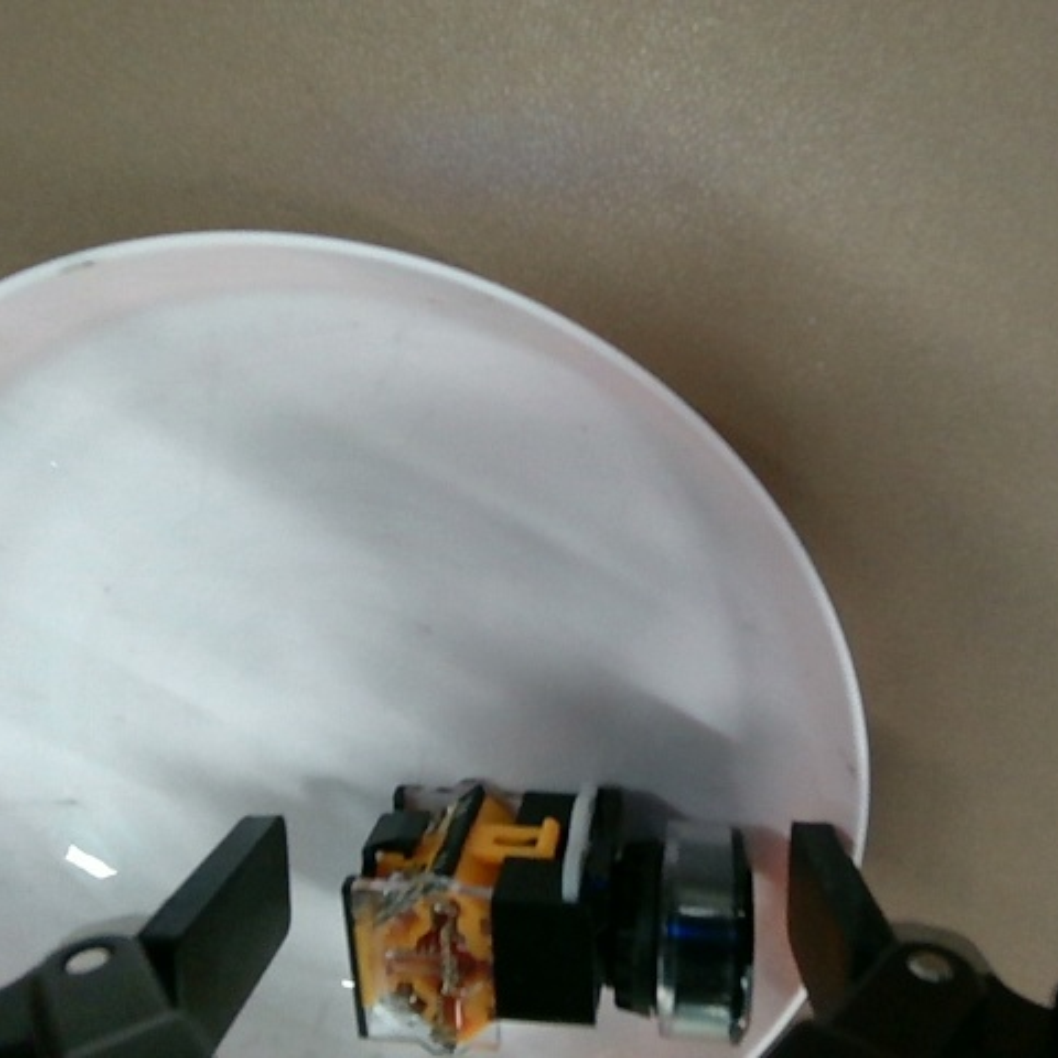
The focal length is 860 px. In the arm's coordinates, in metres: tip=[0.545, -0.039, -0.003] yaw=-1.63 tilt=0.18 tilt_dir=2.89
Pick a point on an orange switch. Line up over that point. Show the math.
Orange switch: at (532, 926)
Going straight down, the gripper lands at: (546, 843)
Gap right in the image: about 0.001 m
Gap up in the image: about 0.010 m (measured parallel to the ground, though from here the point appears below the landing spot)
Image right, in the arm's axes = (cos(yaw), sin(yaw)) = (cos(-1.63), sin(-1.63)) = (-0.059, -0.998)
Image up, in the arm's axes = (-sin(yaw), cos(yaw)) = (0.998, -0.059)
Move = gap right * image right + gap up * image up = 0.001 * (-0.059, -0.998) + 0.010 * (0.998, -0.059) = (0.010, -0.002) m
New position = tip + move = (0.545, -0.039) + (0.010, -0.002) = (0.555, -0.041) m
Length of the move = sqrt(0.010^2 + (-0.002)^2) = 0.010 m
Lined up to begin with (within 0.02 m)? 0.010 < 0.02, so yes
